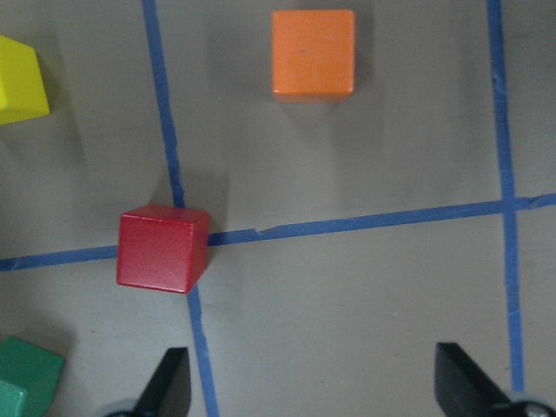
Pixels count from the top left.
tool-frame planar TCP move to the yellow cube seen at [23, 102]: Left: 183 millimetres, then up: 116 millimetres.
in-plane offset from the tool axis to the green cube seen at [29, 368]: Left: 200 millimetres, then down: 78 millimetres.
the green cube seen at [29, 368] forward distance from tips along the approach axis: 133 millimetres.
tool tip to the yellow cube seen at [23, 102] along axis: 121 millimetres.
